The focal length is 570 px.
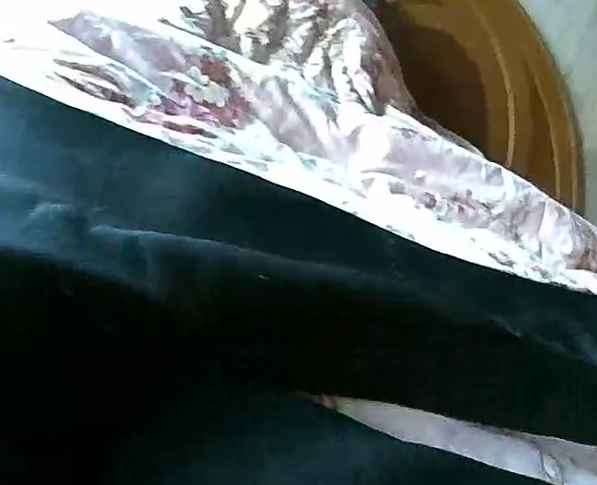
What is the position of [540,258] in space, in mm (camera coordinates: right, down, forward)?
(296, 8, 652)

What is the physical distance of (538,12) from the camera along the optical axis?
177.1 centimetres

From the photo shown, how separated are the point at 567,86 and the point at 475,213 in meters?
1.52

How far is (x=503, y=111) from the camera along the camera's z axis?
6.111ft

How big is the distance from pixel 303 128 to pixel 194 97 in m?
0.14

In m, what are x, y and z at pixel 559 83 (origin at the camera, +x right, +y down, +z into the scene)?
(0.942, -0.606, 1.844)

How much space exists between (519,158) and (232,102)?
1.59 m

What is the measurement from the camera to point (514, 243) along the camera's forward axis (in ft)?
2.13

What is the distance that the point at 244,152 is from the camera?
0.51 metres

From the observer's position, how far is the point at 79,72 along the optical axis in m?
0.45

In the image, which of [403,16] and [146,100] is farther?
[403,16]

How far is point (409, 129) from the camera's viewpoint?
0.71m

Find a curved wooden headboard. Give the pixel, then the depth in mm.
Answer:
[507,25], 1751 mm

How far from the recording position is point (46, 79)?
1.252 feet

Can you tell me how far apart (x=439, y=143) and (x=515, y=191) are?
12.6cm

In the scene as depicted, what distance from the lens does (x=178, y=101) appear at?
551mm

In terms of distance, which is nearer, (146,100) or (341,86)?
(146,100)

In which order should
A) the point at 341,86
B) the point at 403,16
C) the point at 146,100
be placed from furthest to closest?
the point at 403,16 > the point at 341,86 > the point at 146,100
